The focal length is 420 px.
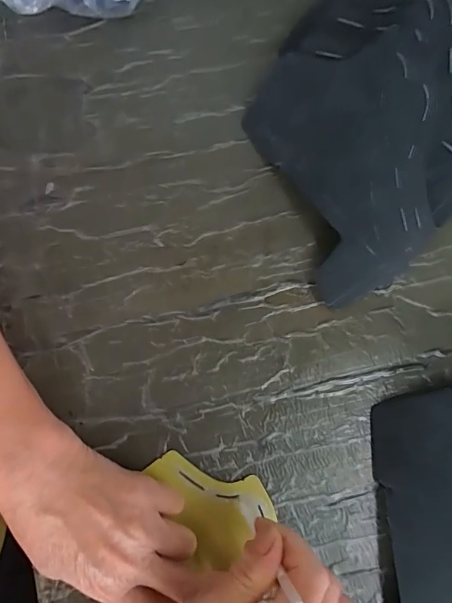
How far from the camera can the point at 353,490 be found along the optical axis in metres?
0.290

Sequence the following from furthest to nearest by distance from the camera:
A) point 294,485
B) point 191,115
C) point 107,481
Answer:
point 191,115 > point 294,485 > point 107,481

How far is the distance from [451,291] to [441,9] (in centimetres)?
21.8

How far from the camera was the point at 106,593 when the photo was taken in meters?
0.219

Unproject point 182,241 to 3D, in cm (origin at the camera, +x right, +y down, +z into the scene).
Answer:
(-3.5, -4.6, 33.2)

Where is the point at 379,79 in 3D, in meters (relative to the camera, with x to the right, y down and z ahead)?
(0.111, -0.159, 0.324)

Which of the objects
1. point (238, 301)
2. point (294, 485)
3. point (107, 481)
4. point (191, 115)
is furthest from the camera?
point (191, 115)

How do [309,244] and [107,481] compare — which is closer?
[107,481]

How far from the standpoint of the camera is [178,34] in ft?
1.242

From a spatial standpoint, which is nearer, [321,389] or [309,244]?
[321,389]

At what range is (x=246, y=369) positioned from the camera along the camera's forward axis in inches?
12.09

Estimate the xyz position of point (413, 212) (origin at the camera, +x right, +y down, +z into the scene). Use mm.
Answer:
(138, -64, 324)

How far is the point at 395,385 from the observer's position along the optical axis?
314mm

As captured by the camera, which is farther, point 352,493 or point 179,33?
point 179,33

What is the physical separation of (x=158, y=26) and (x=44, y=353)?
0.297 metres

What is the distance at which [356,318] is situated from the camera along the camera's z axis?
325 millimetres

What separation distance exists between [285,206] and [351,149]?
62mm

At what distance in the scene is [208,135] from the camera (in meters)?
0.359

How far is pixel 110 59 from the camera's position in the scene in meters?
0.365

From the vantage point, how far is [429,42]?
13.34 inches

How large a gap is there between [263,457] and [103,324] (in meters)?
0.153

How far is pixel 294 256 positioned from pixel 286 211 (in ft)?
0.125

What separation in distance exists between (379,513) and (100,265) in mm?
272
